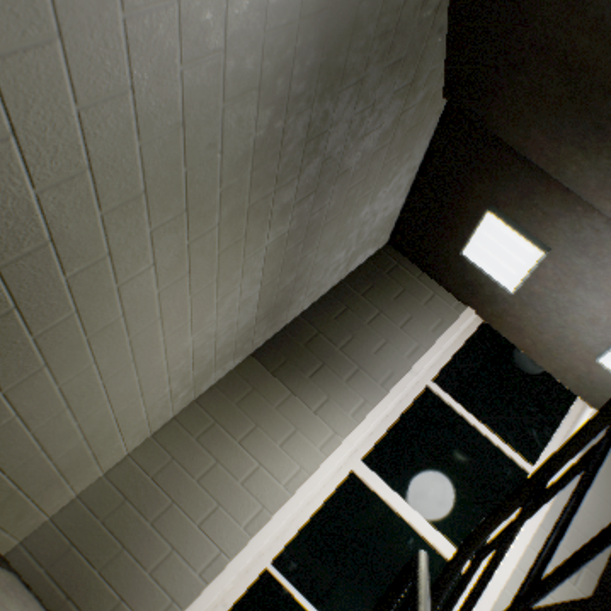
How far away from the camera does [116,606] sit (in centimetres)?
296

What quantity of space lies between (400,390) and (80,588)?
7.31 ft

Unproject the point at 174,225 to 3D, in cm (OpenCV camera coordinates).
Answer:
(-49, -30, 216)

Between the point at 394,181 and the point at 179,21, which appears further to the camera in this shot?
the point at 394,181

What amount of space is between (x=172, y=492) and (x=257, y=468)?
1.67 ft

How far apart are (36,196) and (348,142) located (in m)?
1.62

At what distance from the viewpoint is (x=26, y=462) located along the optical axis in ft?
8.34

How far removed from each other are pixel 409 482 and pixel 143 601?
177 cm

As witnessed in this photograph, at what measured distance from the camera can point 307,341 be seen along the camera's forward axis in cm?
400

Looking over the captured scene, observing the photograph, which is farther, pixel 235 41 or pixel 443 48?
pixel 443 48

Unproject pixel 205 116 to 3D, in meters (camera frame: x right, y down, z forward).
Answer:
(-0.32, -0.62, 1.87)

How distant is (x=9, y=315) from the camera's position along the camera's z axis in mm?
1834

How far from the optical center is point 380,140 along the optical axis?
308 centimetres

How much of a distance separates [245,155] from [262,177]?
0.22 m

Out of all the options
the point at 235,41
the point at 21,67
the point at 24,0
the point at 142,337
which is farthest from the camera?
the point at 142,337

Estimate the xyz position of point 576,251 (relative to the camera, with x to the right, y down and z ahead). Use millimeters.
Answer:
(1777, -353, 3381)

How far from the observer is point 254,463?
346cm

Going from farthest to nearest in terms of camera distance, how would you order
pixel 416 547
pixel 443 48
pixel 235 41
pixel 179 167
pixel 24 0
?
1. pixel 416 547
2. pixel 443 48
3. pixel 179 167
4. pixel 235 41
5. pixel 24 0

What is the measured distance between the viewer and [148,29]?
1.49 metres

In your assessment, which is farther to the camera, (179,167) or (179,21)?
(179,167)

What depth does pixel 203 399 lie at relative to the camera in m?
3.65

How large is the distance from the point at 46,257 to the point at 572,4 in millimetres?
2103

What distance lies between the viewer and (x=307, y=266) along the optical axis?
3560 mm
